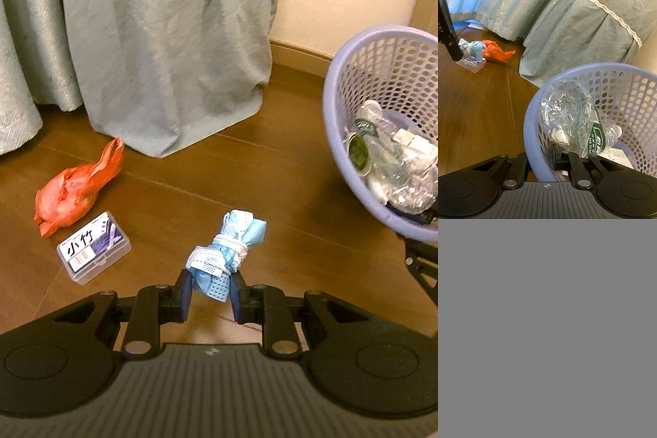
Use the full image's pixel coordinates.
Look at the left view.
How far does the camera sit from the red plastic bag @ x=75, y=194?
11.0 inches
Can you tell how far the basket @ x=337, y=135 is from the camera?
6.8 inches
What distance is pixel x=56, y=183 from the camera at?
10.4 inches
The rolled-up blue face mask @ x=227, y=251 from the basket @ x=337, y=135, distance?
5.0 inches
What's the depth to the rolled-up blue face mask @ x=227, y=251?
5.2 inches
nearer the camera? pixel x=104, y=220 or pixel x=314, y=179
pixel x=104, y=220
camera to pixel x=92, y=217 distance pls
12.5 inches
